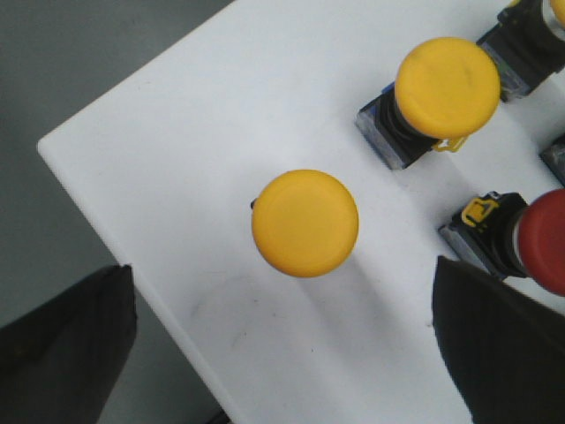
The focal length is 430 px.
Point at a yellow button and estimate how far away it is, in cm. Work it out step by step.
Position in the image: (304, 223)
Opposite edges: (305, 170), (305, 277)
Apparent size = 277 - 170 = 107 px
Real size ≈ 3.8 cm
Depth = focal length × real size / apparent size = 430 × 3.8 / 107 = 15.3 cm
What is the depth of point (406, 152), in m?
0.20
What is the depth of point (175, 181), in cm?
22.7
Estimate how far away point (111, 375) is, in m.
0.09
